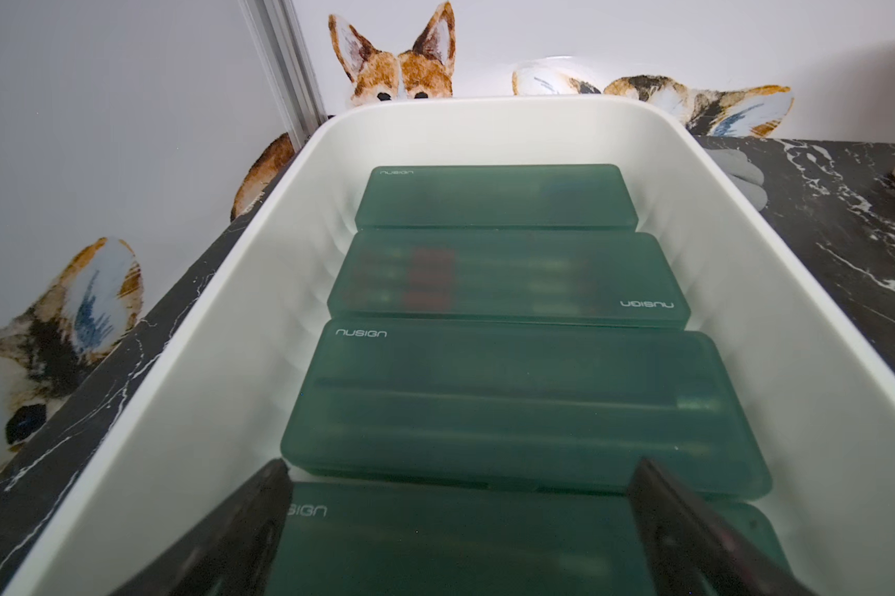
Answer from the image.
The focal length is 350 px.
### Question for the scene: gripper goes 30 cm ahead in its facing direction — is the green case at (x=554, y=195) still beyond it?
No

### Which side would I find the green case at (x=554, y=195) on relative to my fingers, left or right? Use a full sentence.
Relative to the gripper, the green case at (x=554, y=195) is on the right.

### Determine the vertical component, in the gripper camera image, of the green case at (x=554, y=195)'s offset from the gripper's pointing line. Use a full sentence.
From the hand camera's perspective, the green case at (x=554, y=195) is offset from the gripper centerline by 2.6 cm up.

